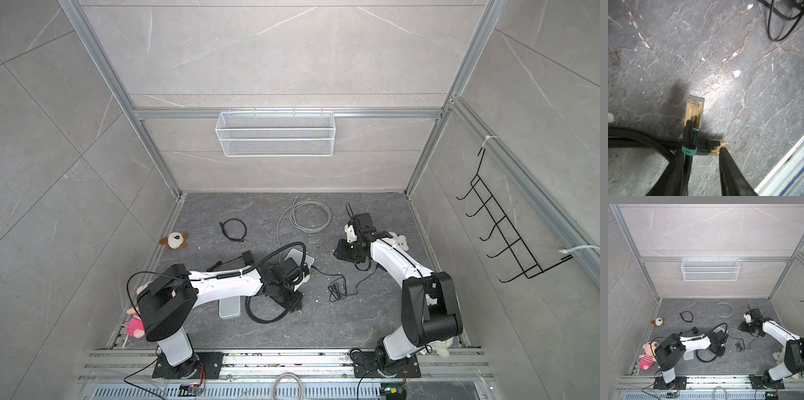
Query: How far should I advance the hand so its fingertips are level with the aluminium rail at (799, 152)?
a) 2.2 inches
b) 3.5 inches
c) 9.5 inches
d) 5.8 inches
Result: a) 2.2 inches
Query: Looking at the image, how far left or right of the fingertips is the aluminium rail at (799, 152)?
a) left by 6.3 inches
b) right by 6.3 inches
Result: b) right by 6.3 inches
